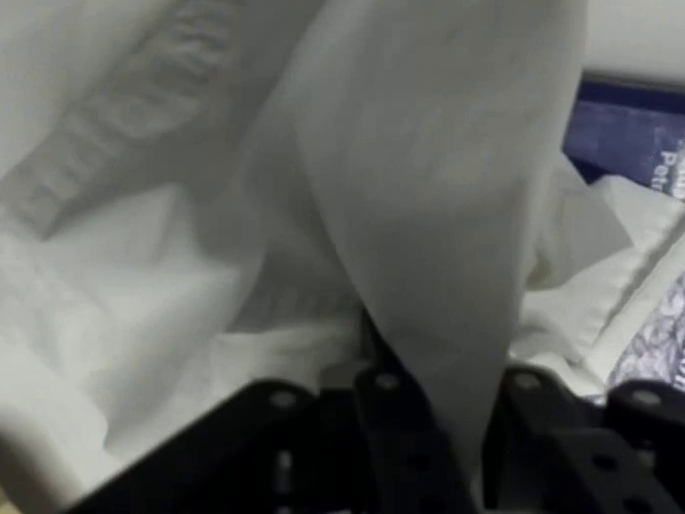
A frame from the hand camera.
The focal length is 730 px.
[request] What distance is there between point column 132, row 406 and point column 493, row 134? [centimetres]
[reply] about 10.3 cm
[request] I'd like the distance from the camera to point column 132, row 406. [centimetres]
[reply] about 17.1 cm
[request] Is point column 638, row 22 farther from the camera than point column 493, row 134, or is it the other way around?
[reply] point column 638, row 22
[request] Assess if point column 401, row 110 is at a larger distance from the camera than point column 245, row 49. Reply YES or NO.
[reply] NO
[request] Give me the depth of point column 138, row 328. [centimetres]
[reply] about 16.7 cm
[request] How far is point column 106, row 5 from where the picture was taken? [centimetres]
[reply] about 20.4 cm
[request] how far is it point column 138, row 328 to point column 401, row 110
[centimetres]
[reply] about 7.8 cm
